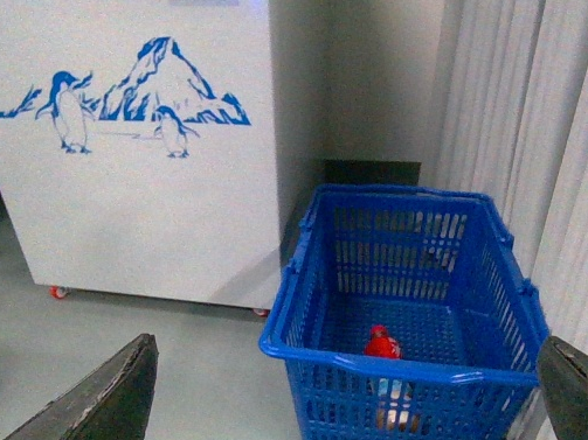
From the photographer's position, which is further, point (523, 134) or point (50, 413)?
point (523, 134)

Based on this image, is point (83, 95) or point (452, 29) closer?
point (83, 95)

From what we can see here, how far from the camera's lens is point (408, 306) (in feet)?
2.99

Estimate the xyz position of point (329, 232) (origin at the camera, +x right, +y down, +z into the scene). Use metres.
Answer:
(0.066, 0.025, 0.868)

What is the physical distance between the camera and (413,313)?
89.6 centimetres

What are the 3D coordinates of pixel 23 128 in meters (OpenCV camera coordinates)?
(-0.416, -0.140, 0.733)

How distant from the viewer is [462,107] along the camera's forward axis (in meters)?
1.02

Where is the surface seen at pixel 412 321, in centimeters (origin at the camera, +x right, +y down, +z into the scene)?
(22.7, 19.6, 87.8)

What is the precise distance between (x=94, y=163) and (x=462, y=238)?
25.23 inches

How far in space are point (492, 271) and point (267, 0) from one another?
1.616 feet

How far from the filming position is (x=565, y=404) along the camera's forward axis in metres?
0.09

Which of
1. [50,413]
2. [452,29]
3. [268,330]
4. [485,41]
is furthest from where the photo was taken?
[452,29]

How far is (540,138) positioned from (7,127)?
76.8 cm

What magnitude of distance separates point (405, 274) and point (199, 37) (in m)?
0.57

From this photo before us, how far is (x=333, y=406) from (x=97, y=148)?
0.52 m

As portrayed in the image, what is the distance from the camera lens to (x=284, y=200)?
0.79 metres

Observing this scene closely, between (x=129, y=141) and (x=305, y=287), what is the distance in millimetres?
344

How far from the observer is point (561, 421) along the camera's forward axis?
0.09m

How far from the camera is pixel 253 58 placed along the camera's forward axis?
24.79 inches

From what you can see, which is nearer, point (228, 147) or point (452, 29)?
point (228, 147)

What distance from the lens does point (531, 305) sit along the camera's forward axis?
54.4 cm

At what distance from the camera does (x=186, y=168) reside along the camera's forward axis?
2.339ft

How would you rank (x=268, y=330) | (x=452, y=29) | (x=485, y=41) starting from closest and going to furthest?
(x=268, y=330), (x=485, y=41), (x=452, y=29)
